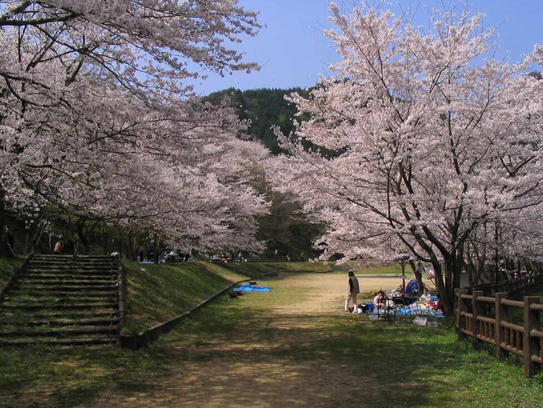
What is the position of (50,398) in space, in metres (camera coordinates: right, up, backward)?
(-2.66, -2.33, -5.77)

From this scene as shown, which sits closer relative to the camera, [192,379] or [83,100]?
[192,379]

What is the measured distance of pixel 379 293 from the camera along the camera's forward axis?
1483 cm

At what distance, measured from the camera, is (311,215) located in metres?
17.3

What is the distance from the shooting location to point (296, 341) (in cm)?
1025

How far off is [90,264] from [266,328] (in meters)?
6.20

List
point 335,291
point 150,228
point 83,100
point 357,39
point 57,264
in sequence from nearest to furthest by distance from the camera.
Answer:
point 83,100 < point 357,39 < point 57,264 < point 150,228 < point 335,291

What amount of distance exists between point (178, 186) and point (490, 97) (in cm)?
1204

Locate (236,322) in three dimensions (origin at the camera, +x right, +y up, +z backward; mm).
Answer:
(-989, -3304, -13344)

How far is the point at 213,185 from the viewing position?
2579 cm

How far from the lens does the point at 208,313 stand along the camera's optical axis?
590 inches

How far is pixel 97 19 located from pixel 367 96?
7.17 metres

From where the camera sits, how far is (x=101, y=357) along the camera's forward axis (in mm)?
8217

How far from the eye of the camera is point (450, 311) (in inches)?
478

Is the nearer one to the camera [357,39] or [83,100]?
[83,100]

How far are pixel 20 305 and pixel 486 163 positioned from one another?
11952mm

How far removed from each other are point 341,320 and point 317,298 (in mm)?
6801

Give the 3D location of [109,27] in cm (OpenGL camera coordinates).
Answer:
(-244, 266, -719)

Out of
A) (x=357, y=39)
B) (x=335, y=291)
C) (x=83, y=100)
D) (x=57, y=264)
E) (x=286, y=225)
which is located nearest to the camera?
(x=83, y=100)

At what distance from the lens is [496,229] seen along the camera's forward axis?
1315 cm

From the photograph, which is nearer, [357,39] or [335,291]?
[357,39]

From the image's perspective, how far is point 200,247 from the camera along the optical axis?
26.2m

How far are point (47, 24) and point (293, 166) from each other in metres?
6.11
